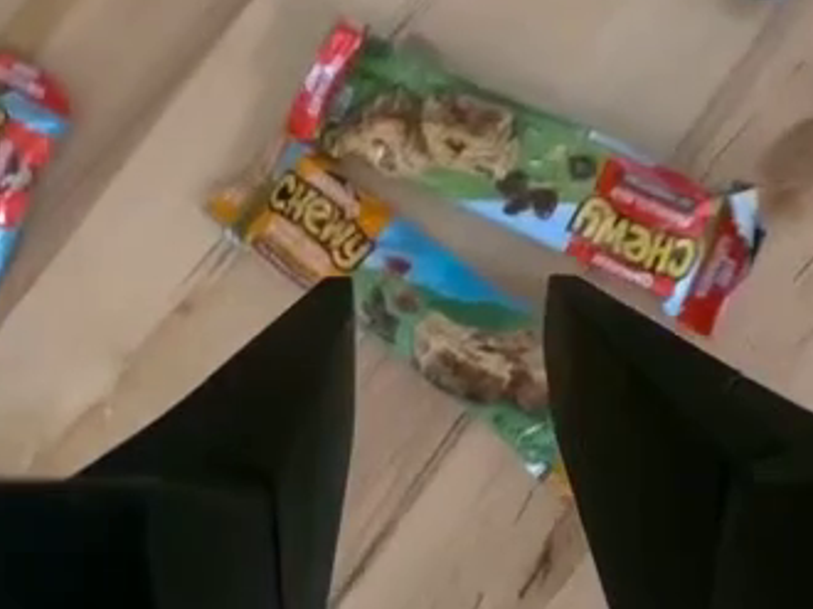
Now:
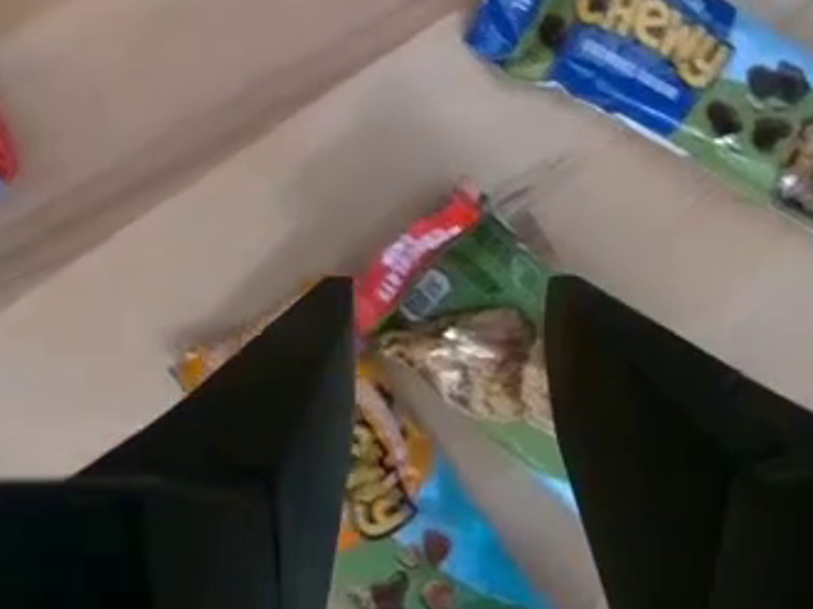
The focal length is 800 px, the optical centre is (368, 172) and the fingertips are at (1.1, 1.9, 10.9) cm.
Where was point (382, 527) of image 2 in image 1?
[353, 260]
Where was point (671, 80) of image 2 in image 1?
out of view
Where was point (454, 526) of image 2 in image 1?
[409, 251]
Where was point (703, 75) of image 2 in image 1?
out of view
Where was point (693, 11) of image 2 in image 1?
out of view
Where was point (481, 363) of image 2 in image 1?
[393, 136]
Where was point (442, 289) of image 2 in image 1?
[349, 94]
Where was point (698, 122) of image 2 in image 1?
out of view
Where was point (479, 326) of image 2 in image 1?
[381, 109]
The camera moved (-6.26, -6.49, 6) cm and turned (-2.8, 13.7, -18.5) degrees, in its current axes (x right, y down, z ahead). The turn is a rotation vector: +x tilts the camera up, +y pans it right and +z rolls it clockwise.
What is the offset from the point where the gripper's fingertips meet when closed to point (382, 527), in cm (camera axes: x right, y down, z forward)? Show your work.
Same point in image 1: (353, 260)
Lens distortion: small
Without the rotation = (353, 260) rotated by (2.8, -13.7, 18.5) degrees = (139, 183)
Parallax in y = 183 - 527 = -344 px
Pixels from centre = 183 - 172 = 11 px
Depth = (focal length * move down - pixels from centre * move ahead) / parallax = (800 * (-6.49) - 11 * 6) / (-344) = (-5192 - 66) / (-344) = -5258 / (-344) = 15.3 cm
Right of the camera = (x - centre x) * depth / focal length = (382 - 368) * 15.3 / 800 = 0.3 cm
Down from the camera = (y - centre y) * depth / focal length = (527 - 172) * 15.3 / 800 = 6.8 cm
Offset = (right, down, depth) - fingertips = (0.3, 6.8, 15.3) - (1.1, 1.9, 10.9) = (-0.8, 4.9, 4.4) cm
Between the fingers? no
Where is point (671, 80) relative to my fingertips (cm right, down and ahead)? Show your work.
Same point in image 1: out of view, so can't triangulate
Depth by eye: about 16.3 cm
Right of the camera = (x - centre x) * depth / focal length = (671 - 368) * 16.3 / 800 = 6.2 cm
Down from the camera = (y - centre y) * depth / focal length = (80 - 172) * 16.3 / 800 = -1.9 cm
Offset = (right, down, depth) - fingertips = (6.2, -1.9, 16.3) - (1.1, 1.9, 10.9) = (5.1, -3.8, 5.4) cm
Between the fingers? no
